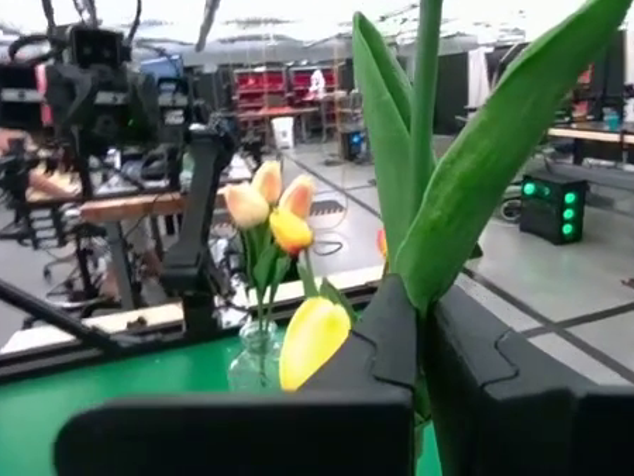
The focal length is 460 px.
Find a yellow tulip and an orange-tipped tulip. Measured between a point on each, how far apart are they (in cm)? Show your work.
Yellow tulip: at (245, 203), depth ~ 44.4 cm
Orange-tipped tulip: at (296, 200), depth ~ 45.1 cm
Offset across the image ~ 4.8 cm
Depth offset = 45.1 - 44.4 = 0.7 cm
Total distance = sqrt(offset across the image**2 + depth offset**2) = sqrt(4.8**2 + 0.7**2) = 4.9 cm
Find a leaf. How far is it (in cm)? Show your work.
Position in the image: (490, 151)
Edges: (482, 109), (534, 143)
Size in the image = sqrt((534 - 482)**2 + (143 - 109)**2) = 62 px
True size ~ 1.1 cm
Distance from the camera = focal length * true size / size in the image = 460 * 1.1 / 62 = 8.2 cm
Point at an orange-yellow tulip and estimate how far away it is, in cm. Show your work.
Position in the image: (268, 178)
Edges: (266, 161), (266, 202)
Size in the image = 202 - 161 = 41 px
True size ~ 4.3 cm
Distance from the camera = focal length * true size / size in the image = 460 * 4.3 / 41 = 48.2 cm
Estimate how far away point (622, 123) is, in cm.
329.2
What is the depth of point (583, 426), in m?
0.04
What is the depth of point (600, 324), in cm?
229.4
